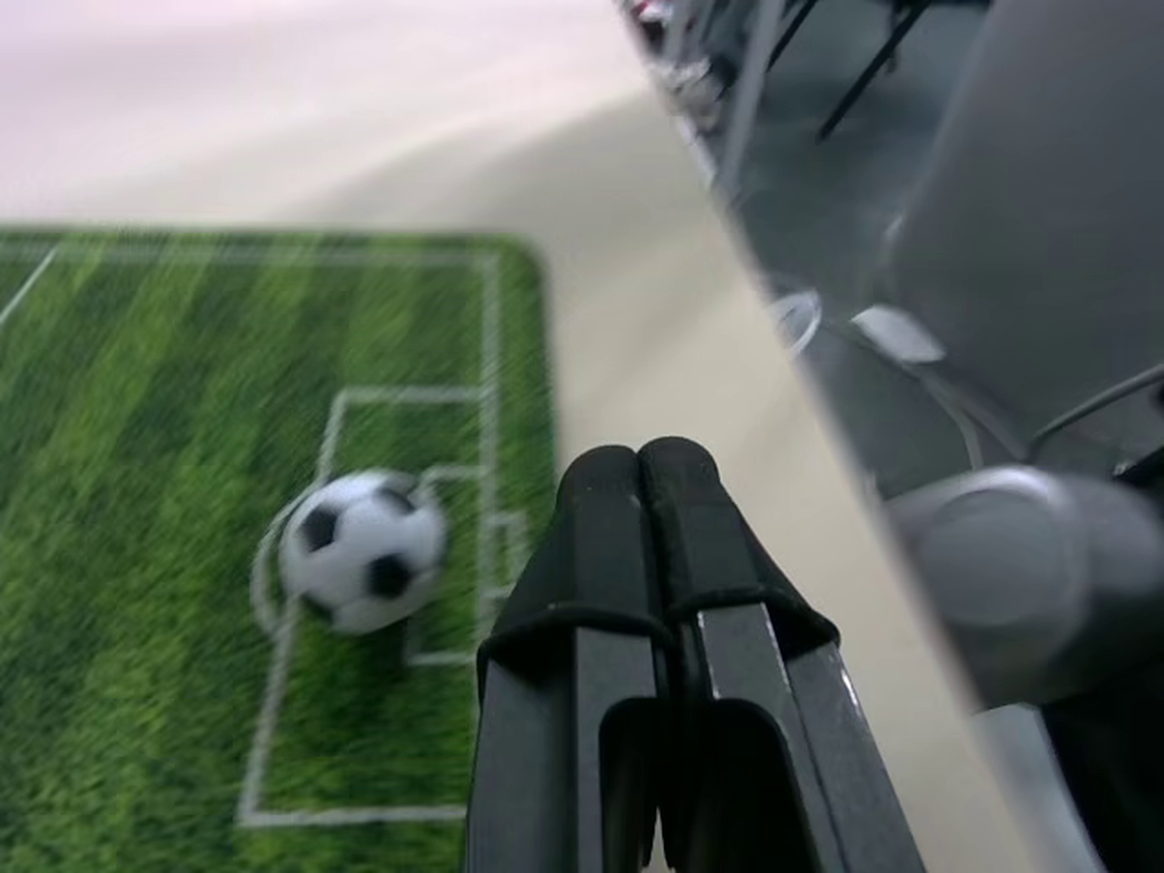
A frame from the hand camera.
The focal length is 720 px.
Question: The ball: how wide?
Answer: 24 mm.

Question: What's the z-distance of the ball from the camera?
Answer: 102 mm.

